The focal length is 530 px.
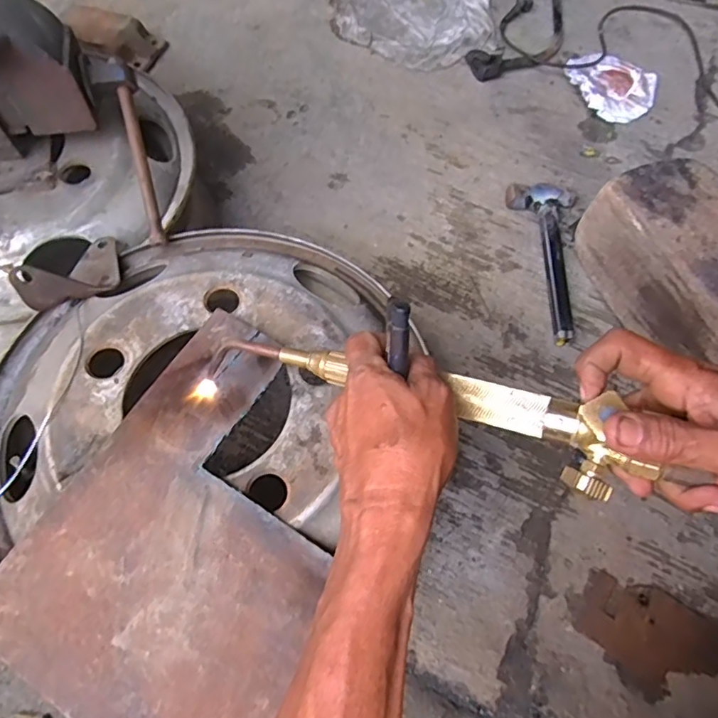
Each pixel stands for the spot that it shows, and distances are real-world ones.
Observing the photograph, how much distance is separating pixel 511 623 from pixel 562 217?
61.9cm

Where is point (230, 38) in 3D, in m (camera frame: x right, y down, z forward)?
(-0.259, -0.648, 1.057)

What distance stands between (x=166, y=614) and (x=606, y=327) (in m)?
0.678

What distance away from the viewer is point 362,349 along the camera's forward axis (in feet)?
1.123

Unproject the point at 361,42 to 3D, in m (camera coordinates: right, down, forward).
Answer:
(0.005, -0.640, 1.060)

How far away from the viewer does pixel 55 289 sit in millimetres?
520

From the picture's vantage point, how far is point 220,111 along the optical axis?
958 mm

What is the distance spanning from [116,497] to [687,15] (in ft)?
4.726

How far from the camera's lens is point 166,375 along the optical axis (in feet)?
1.553

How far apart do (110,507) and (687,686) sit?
62.7 cm

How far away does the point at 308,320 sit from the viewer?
520 millimetres

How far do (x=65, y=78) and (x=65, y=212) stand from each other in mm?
138

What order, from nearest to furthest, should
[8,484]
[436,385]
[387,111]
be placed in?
[436,385], [8,484], [387,111]

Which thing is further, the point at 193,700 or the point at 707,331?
the point at 707,331

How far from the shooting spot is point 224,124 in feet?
3.109

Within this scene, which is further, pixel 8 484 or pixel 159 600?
pixel 8 484

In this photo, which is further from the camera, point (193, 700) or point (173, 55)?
point (173, 55)

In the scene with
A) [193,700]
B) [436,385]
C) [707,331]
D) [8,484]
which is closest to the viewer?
[436,385]

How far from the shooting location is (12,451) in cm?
48.9

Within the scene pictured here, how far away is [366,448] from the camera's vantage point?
0.937 feet

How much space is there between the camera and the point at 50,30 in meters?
0.521

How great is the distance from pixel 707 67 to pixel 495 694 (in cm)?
121.0

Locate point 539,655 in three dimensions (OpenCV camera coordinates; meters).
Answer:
(0.199, 0.327, 0.590)
